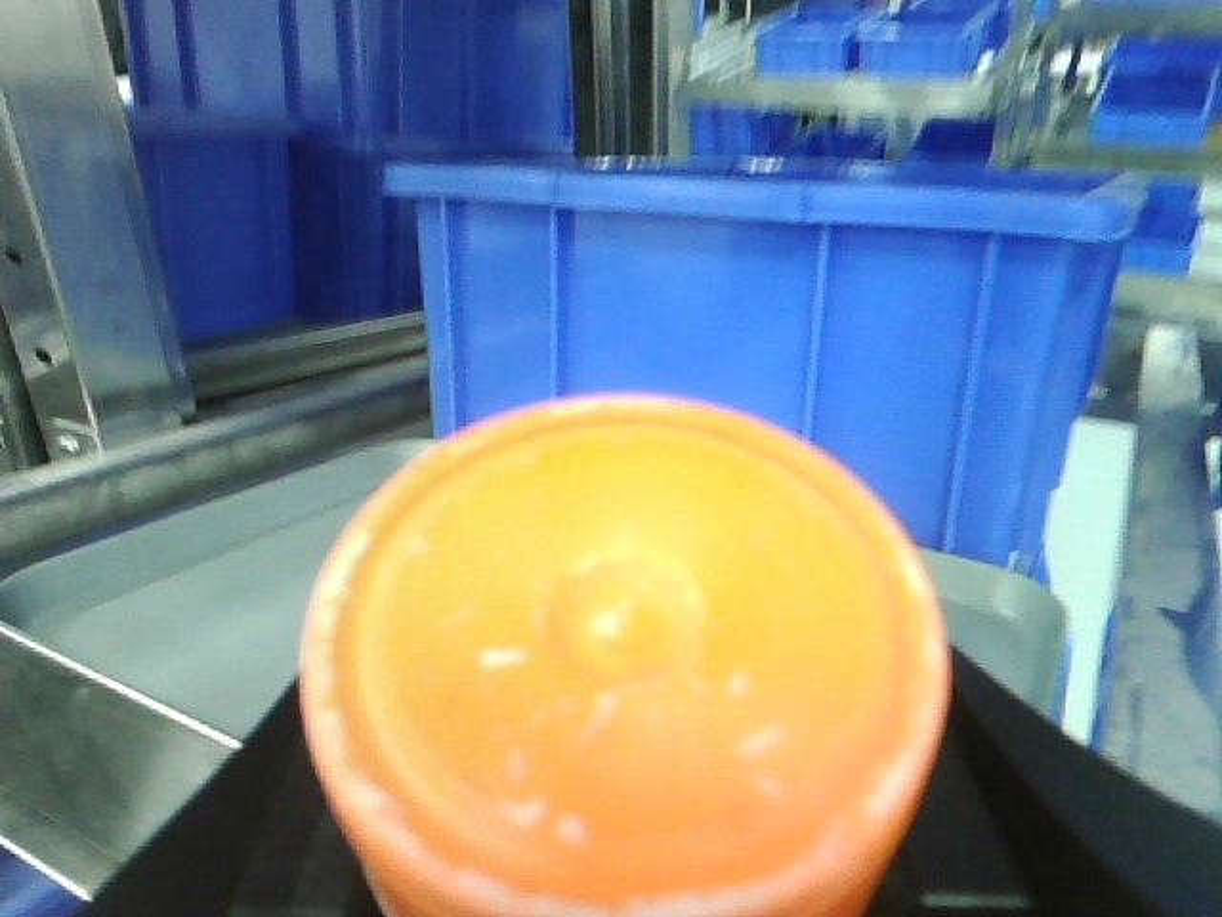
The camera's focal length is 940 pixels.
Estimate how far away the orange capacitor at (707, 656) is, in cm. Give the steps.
True span ≈ 5.5 cm
Edges: (300, 656), (948, 656)
Span in pixels = 948 − 300 = 648 px
Depth = focal length × true span / span in pixels = 940 × 5.5 / 648 = 8.0 cm
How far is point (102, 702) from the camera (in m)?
0.29
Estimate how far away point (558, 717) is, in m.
0.08
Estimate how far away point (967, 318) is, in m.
0.38
